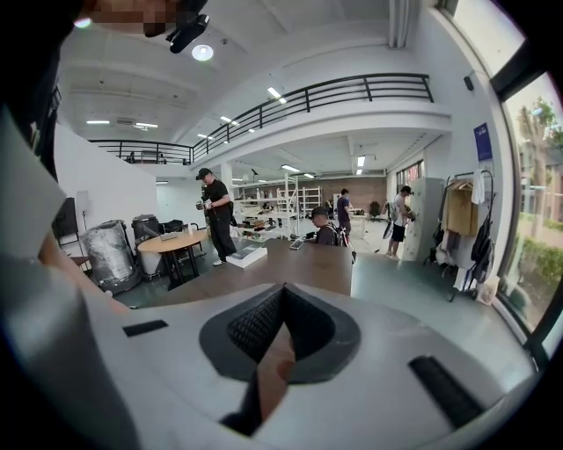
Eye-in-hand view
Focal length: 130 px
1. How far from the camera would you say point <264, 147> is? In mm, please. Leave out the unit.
2799
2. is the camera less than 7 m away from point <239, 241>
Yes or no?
Yes
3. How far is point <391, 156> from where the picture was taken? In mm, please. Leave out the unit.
3317
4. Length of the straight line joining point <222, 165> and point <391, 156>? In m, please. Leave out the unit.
5.330
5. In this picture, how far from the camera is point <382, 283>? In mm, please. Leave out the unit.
1669
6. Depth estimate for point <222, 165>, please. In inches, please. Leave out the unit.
144.7
